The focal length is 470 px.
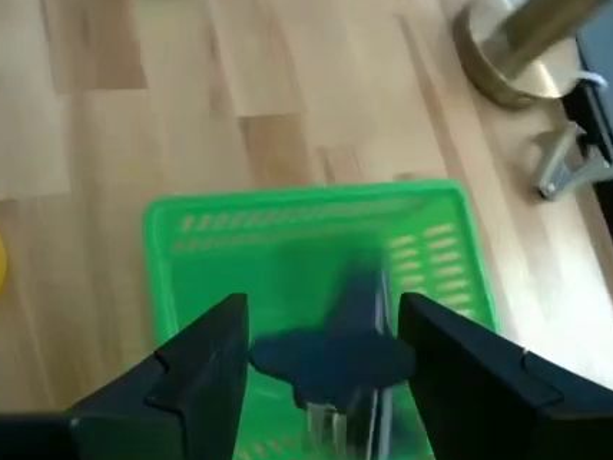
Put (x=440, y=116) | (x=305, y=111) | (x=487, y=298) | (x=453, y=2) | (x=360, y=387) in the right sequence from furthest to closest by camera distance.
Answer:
(x=453, y=2), (x=440, y=116), (x=305, y=111), (x=487, y=298), (x=360, y=387)

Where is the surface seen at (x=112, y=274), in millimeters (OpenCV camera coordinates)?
(-89, 20, 208)

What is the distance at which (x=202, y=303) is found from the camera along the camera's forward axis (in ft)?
0.72

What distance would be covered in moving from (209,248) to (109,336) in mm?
58

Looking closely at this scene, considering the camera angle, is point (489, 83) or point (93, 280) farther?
point (489, 83)

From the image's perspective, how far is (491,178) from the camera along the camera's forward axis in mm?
326

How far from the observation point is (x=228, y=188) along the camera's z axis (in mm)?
242

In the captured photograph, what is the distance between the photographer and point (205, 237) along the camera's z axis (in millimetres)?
197

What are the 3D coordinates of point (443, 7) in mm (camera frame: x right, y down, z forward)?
(101, -165, 347)

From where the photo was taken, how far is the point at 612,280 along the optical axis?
1.162 ft

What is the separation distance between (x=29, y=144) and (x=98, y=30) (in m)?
0.07

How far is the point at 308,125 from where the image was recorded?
0.27 metres

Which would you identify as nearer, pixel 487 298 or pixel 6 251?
pixel 6 251

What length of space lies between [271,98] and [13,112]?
0.429ft

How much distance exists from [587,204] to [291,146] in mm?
246

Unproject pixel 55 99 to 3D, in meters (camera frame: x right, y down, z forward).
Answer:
(-0.120, -0.062, 0.215)

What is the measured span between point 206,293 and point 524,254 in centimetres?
22.1

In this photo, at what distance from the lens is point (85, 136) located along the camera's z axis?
21.7cm

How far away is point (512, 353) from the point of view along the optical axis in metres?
0.07

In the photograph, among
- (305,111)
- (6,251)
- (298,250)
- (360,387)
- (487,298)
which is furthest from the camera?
(305,111)

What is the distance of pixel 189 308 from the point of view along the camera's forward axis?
0.710 ft

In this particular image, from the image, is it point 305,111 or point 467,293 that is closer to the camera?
point 467,293

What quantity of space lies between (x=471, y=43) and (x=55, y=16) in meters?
0.27
